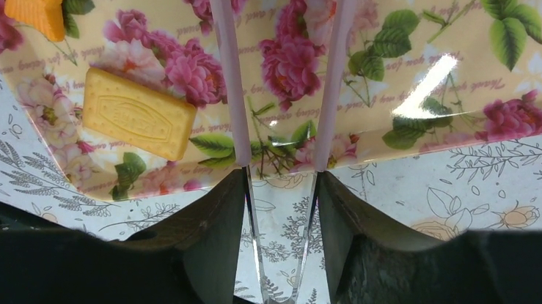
What would a ruler say the yellow rectangular biscuit seen at (132, 113) is, lengthwise? Tell me briefly. -> I'd put the yellow rectangular biscuit seen at (132, 113) at 0.056m.
Quick one: depth of the yellow rectangular biscuit seen at (132, 113)? Tell me briefly. -> About 0.163m.
For this image, determine the depth of the yellow rose-printed tray seen at (469, 69). Tell me briefly. -> 0.150m, roughly.
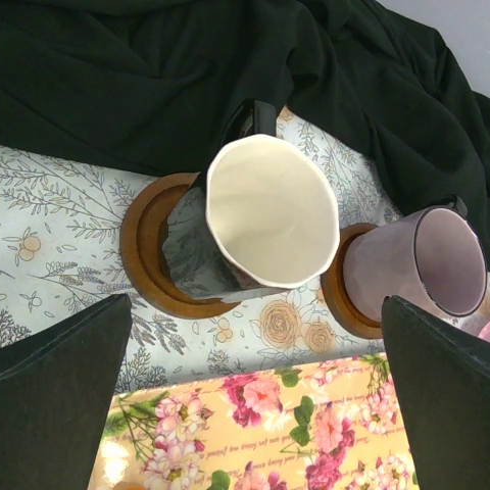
Quick one: depth of the black cloth seen at (100, 82)? Tell me briefly. -> About 0.291m.
For this image, determine the depth of the cream-lined dark mug seen at (250, 244). Tell me briefly. -> 0.313m, roughly.
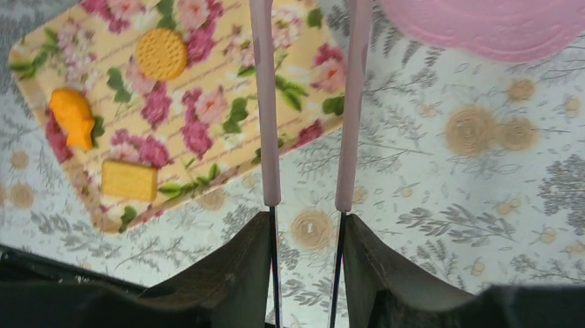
Quick one: depth of the yellow rose-printed tray seen at (177, 125)? Tell me briefly. -> About 0.370m.
For this image, determine the depth of the rectangular yellow biscuit seen at (128, 179). Tell me briefly. -> 0.377m, roughly.
